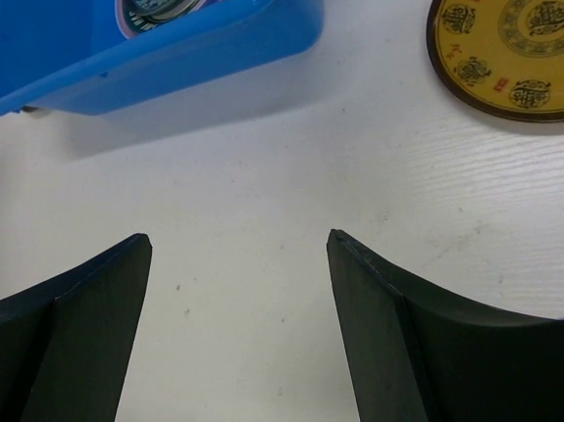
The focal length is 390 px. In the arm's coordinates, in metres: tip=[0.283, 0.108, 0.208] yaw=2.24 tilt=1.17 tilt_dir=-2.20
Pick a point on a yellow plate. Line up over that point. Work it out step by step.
Yellow plate: pixel (495, 25)
Going straight down, the gripper lands at: (374, 256)
Gap right in the picture ≈ 0.102 m
Gap up in the picture ≈ 0.156 m
Picture right, in the arm's axes = (cos(yaw), sin(yaw)) = (cos(2.24), sin(2.24)) = (-0.620, 0.784)
Picture up, in the arm's axes = (-sin(yaw), cos(yaw)) = (-0.784, -0.620)
Move = gap right × picture right + gap up × picture up = 0.102 × (-0.620, 0.784) + 0.156 × (-0.784, -0.620) = (-0.186, -0.017) m
Target = tip + move = (0.283, 0.108) + (-0.186, -0.017) = (0.097, 0.091) m
Length of the move = √((-0.186)² + (-0.017)²) = 0.187 m
Lined up already (within 0.02 m)? 0.187 ≥ 0.02, so no
